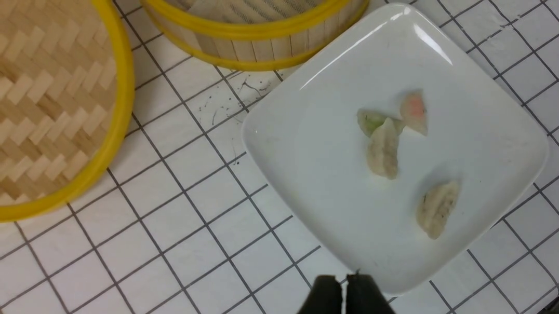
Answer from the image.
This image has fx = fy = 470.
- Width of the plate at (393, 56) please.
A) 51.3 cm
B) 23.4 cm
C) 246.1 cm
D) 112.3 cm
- B
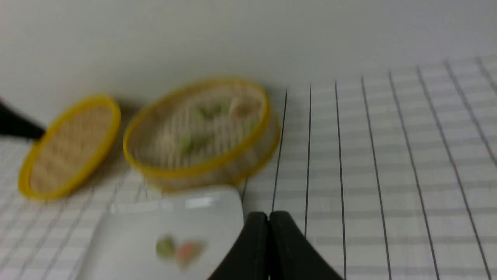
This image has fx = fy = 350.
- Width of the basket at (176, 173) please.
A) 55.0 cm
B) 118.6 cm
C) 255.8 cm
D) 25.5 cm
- D
